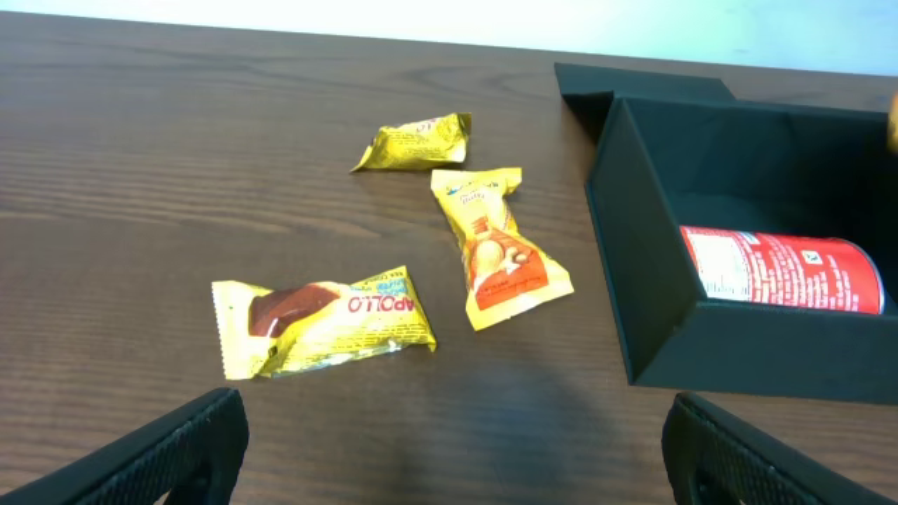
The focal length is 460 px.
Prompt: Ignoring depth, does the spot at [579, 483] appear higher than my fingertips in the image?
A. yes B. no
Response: B. no

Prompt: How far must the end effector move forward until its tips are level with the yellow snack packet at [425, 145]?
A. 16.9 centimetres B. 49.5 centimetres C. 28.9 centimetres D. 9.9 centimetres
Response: C. 28.9 centimetres

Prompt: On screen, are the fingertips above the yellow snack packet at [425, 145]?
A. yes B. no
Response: B. no

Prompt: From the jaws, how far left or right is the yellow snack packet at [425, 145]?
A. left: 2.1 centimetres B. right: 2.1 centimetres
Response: A. left: 2.1 centimetres

